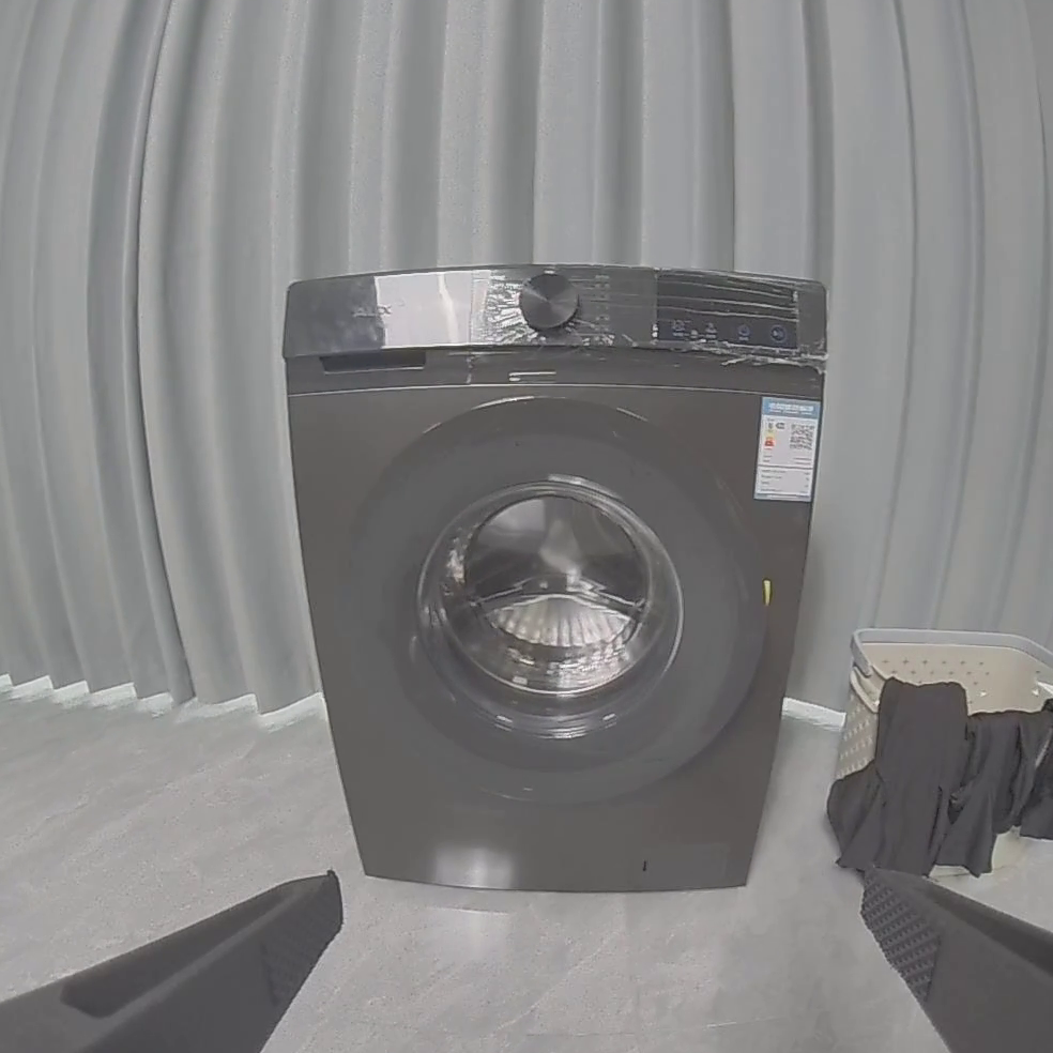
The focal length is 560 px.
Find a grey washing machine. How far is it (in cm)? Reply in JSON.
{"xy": [551, 474], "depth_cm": 57.1}
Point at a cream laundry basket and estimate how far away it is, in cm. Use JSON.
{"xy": [1008, 673], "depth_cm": 88.9}
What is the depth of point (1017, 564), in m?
1.237
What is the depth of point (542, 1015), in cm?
59.9
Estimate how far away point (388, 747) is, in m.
0.698
